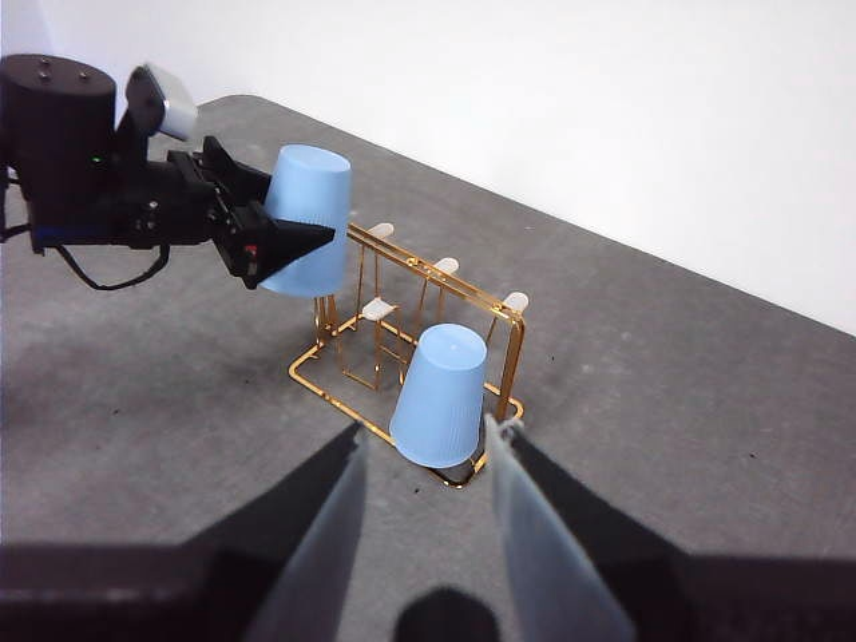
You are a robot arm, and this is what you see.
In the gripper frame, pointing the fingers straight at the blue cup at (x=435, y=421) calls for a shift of 0.002 meters to the left and 0.187 meters down.
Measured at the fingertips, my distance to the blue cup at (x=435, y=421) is 0.368 meters.
